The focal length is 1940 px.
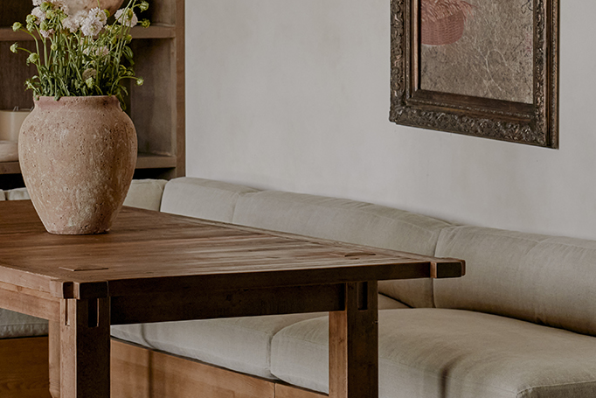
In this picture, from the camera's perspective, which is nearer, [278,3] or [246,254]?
[246,254]

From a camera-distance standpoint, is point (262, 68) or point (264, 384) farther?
point (262, 68)

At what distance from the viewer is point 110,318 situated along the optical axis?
11.8 feet

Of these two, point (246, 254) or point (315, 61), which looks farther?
point (315, 61)

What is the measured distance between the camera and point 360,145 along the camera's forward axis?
5496 mm

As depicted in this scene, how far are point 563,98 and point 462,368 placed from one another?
984mm

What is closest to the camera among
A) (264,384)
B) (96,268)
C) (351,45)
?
(96,268)

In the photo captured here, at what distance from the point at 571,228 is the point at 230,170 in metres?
1.63

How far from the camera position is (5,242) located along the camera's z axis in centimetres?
406

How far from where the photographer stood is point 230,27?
19.9ft

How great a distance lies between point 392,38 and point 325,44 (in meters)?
0.36

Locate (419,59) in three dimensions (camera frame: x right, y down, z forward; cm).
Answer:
(32, -37, 521)

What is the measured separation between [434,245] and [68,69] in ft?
3.89

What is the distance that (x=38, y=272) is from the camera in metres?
3.58

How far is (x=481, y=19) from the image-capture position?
498 cm

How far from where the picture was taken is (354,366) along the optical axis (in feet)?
12.7

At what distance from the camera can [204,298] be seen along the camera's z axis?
3713 millimetres

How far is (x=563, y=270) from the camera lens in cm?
444

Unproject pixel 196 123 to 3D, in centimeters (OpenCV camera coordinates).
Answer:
(-33, -24, 627)

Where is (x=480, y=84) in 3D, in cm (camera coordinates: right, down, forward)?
(46, -29, 500)

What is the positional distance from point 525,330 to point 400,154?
1.08 m

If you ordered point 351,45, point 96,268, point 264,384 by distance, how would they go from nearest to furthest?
point 96,268, point 264,384, point 351,45

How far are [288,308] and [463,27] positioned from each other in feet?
4.91
